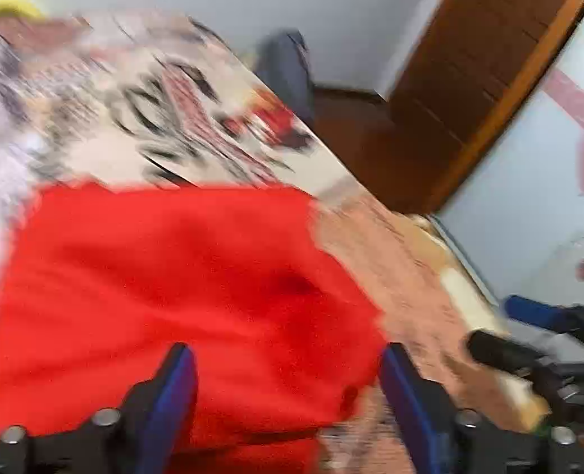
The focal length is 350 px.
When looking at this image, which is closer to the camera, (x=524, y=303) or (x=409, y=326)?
(x=524, y=303)

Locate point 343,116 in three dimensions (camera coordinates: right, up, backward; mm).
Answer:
(286, 669, -1817)

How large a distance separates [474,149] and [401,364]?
1158 millimetres

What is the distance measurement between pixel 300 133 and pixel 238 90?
128 mm

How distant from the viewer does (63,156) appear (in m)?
0.29

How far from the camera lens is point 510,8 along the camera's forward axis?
118.4cm

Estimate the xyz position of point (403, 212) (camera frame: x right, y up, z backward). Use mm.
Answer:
(470, 106, -1403)

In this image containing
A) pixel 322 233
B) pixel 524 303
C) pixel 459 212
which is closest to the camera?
pixel 524 303

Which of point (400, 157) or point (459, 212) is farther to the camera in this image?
point (400, 157)

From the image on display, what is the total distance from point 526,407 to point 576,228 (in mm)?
829

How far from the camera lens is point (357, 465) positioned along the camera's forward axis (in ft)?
0.63

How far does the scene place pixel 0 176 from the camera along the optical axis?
26.3 cm

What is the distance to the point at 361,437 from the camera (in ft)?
0.70

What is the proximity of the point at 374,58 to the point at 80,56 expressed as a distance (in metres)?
1.81

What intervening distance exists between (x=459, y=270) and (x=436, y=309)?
0.08 metres

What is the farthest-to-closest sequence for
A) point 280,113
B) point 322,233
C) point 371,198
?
1. point 280,113
2. point 371,198
3. point 322,233

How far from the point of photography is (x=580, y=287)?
22.54 inches

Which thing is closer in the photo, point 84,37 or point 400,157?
point 84,37

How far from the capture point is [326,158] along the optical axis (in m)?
0.52

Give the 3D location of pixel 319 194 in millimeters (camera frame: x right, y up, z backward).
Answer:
(36, 55, -444)

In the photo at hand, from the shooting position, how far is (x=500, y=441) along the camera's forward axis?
6.1 centimetres

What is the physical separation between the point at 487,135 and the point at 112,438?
121.3cm

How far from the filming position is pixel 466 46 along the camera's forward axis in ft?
4.86
